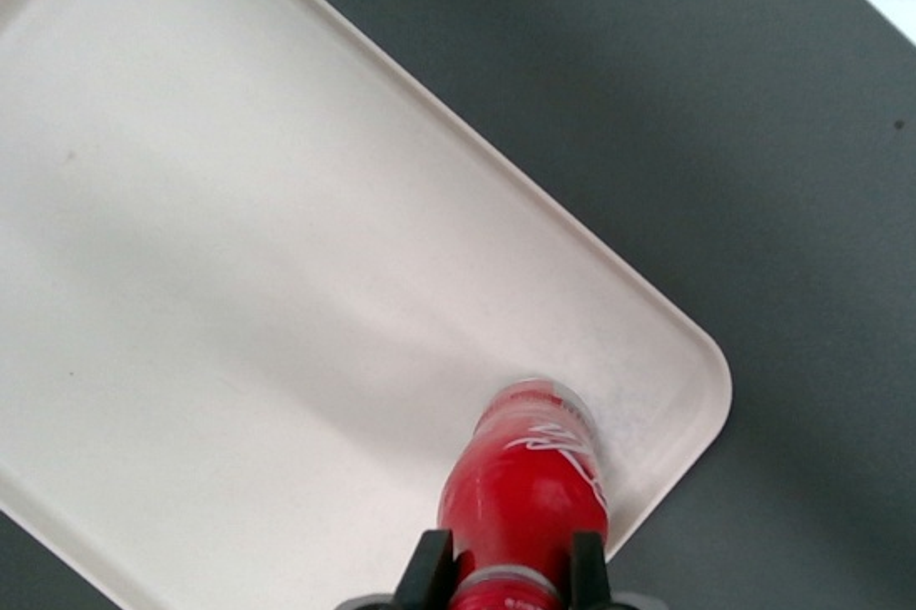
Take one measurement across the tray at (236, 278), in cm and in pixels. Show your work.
Real size: about 27.5 cm
Edges: (52, 550), (442, 104)
Apparent size = sqrt((442 - 52)^2 + (550 - 104)^2) = 592 px
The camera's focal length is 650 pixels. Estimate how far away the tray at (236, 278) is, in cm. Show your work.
Depth = focal length * real size / apparent size = 650 * 27.5 / 592 = 30.2 cm
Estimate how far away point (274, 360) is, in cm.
29.9
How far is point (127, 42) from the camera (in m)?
0.295
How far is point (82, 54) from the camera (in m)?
0.294
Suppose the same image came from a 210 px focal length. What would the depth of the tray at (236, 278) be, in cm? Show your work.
Depth = focal length * real size / apparent size = 210 * 27.5 / 592 = 9.8 cm
